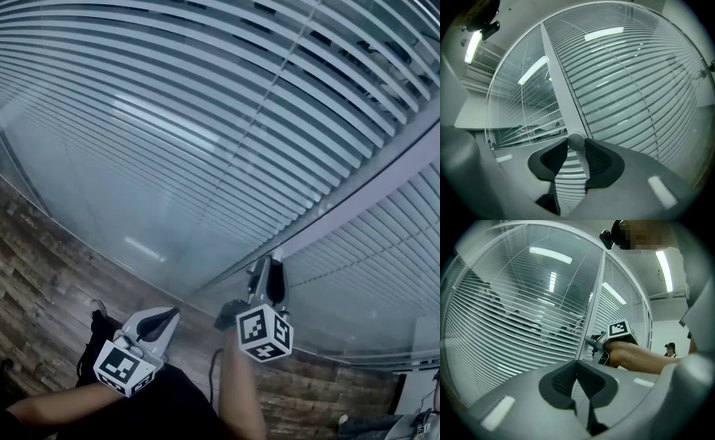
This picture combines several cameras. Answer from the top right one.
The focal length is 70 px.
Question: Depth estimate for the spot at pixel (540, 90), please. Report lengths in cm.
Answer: Roughly 19.2 centimeters from the viewpoint.

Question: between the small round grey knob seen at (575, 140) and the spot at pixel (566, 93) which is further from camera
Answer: I think the spot at pixel (566, 93).

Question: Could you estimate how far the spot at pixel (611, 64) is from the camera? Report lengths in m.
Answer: Looks like 0.133 meters.

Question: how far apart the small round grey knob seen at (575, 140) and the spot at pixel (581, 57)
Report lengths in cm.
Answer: Looks like 21.0 centimeters.

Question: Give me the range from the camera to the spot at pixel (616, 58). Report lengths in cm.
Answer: Approximately 12.9 centimeters.

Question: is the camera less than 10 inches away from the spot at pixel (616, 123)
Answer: Yes

